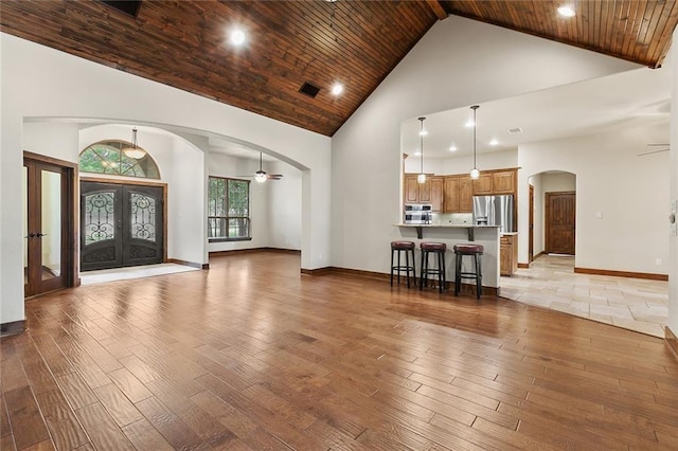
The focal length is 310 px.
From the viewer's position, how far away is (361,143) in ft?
21.9

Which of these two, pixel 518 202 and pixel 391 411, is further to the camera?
pixel 518 202

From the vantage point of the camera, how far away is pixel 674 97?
3072 millimetres

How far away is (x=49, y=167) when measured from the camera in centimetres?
492

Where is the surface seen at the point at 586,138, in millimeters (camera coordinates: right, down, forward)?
(5592, -1976, 6992)

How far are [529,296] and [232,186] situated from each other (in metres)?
9.65

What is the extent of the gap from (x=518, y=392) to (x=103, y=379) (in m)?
3.07

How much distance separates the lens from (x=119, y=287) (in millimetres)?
5535

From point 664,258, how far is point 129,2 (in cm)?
980

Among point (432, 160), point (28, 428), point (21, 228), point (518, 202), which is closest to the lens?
point (28, 428)

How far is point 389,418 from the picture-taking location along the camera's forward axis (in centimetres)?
190

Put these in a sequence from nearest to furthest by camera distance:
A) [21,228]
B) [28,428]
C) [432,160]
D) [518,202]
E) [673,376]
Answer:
[28,428] → [673,376] → [21,228] → [518,202] → [432,160]

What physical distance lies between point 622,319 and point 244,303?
493cm

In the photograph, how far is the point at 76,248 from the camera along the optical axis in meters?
5.55

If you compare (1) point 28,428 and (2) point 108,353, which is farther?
(2) point 108,353

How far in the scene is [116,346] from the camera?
2953mm

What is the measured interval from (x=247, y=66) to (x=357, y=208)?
133 inches

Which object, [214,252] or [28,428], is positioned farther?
[214,252]

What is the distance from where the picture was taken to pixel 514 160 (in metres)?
8.42

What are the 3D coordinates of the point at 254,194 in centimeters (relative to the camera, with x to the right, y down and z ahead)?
(-320, -119, 1175)

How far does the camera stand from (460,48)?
5.24 metres

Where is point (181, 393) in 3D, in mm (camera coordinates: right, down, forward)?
(-1102, 1176, 2166)

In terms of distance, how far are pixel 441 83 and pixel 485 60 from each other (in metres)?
0.76
